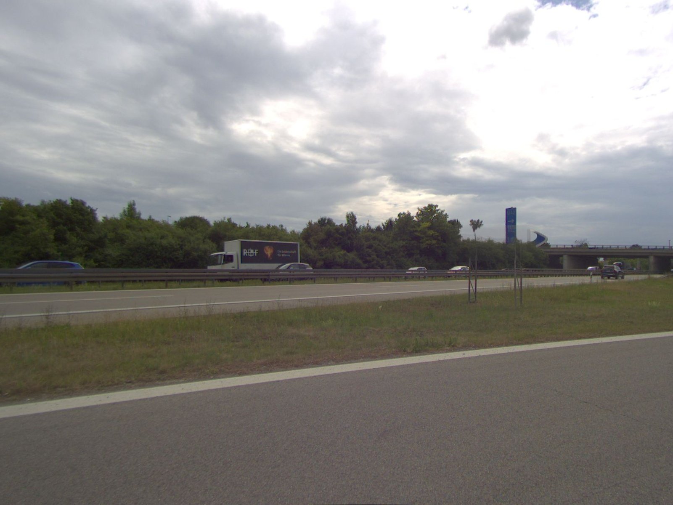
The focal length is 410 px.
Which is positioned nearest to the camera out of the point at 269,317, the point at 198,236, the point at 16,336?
the point at 16,336

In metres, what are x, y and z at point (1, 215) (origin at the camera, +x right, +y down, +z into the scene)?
(-27.43, -2.90, 36.16)

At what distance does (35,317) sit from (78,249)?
32587 millimetres

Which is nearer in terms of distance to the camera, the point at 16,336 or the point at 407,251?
the point at 16,336

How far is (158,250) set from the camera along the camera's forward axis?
39.4m

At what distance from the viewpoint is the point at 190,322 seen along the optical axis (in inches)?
351

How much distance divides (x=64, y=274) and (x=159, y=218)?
30.4 m

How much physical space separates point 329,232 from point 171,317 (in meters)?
52.5

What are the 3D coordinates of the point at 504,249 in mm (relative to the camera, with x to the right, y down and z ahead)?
(6074, -109, 14561)

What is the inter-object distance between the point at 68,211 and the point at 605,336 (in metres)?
40.9

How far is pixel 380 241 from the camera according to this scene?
211ft

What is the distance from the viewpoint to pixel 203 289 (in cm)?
1814

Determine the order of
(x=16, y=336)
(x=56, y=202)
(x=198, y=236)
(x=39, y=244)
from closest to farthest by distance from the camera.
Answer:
(x=16, y=336) → (x=39, y=244) → (x=56, y=202) → (x=198, y=236)

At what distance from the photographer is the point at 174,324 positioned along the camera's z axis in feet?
28.7

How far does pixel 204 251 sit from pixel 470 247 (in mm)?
32269

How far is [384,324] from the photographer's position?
9.42 m

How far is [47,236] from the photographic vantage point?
33.8 meters

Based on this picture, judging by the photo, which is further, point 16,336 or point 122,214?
point 122,214

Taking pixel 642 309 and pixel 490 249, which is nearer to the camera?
pixel 642 309

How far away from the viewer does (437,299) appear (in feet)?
50.1

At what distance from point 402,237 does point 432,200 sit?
10999 mm

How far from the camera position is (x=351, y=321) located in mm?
9514

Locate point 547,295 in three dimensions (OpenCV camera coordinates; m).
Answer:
(10.36, 2.03, 19.58)
